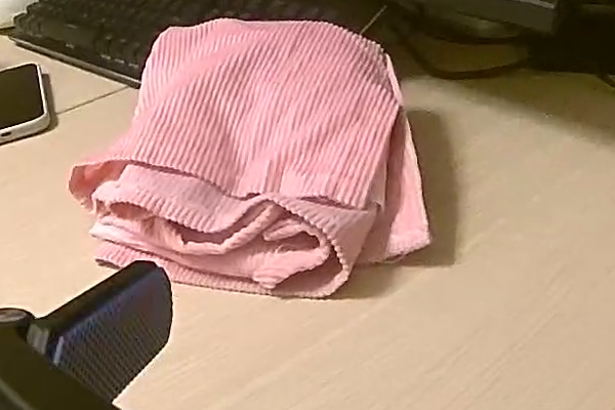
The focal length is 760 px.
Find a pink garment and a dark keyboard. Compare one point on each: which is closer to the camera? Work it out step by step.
Pink garment: at (263, 163), depth ≈ 39.7 cm
Dark keyboard: at (104, 15), depth ≈ 68.4 cm
Depths: 39.7 < 68.4
Closer: pink garment
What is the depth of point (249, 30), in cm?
46.8
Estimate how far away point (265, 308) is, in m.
0.358
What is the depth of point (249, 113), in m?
0.423
